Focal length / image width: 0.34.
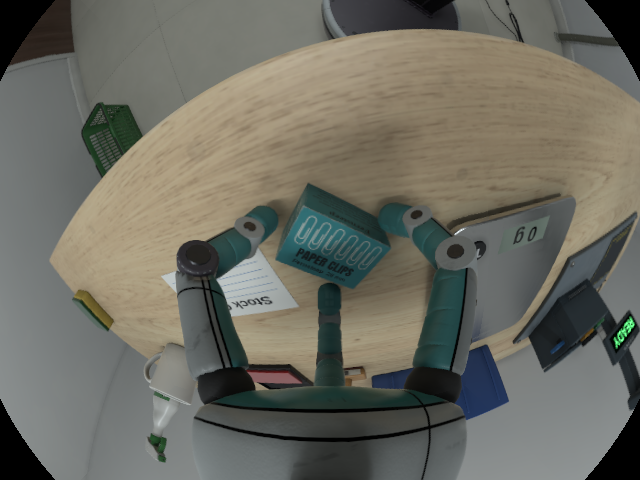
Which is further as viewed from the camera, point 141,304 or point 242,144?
point 141,304

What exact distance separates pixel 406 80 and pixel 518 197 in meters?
0.127

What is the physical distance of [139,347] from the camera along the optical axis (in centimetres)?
36.4

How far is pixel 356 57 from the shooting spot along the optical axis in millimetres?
79

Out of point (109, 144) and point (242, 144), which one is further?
point (109, 144)

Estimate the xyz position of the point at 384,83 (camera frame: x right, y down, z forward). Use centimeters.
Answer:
(3.3, -8.0, 8.6)

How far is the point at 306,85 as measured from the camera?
89mm

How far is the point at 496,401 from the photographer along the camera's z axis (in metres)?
0.191

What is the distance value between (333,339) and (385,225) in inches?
2.83

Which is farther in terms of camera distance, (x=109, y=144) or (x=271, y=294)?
(x=109, y=144)

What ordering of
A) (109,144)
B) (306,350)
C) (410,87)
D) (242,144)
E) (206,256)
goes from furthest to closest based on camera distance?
(109,144), (306,350), (242,144), (410,87), (206,256)

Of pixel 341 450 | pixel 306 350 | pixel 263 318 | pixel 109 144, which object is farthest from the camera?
pixel 109 144

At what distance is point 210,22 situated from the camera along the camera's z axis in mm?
532

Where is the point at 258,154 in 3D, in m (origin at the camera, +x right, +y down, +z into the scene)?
(-0.035, -0.048, 0.112)

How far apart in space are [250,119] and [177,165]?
0.059 meters

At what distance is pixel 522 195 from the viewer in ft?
0.379

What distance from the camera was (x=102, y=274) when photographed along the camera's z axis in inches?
7.54

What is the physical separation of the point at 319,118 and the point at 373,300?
0.154 m

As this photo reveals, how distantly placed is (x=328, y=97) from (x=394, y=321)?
211mm

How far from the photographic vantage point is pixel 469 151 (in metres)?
0.103

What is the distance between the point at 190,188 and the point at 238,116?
59mm

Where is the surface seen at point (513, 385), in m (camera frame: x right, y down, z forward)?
(0.511, 0.384, 0.306)

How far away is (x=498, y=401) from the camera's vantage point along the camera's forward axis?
18.9 cm
